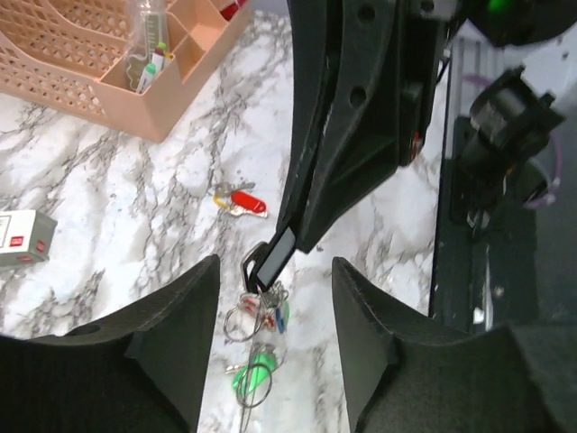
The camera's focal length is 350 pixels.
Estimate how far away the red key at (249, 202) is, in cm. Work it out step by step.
Real size ≈ 4.9 cm
Edges: (232, 194), (265, 210)
Apparent size = sqrt((265 - 232)^2 + (210 - 194)^2) = 37 px
Depth = focal length * real size / apparent size = 350 * 4.9 / 37 = 46.4 cm
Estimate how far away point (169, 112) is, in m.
0.493
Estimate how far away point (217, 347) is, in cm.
37.5
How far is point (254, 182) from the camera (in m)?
0.480
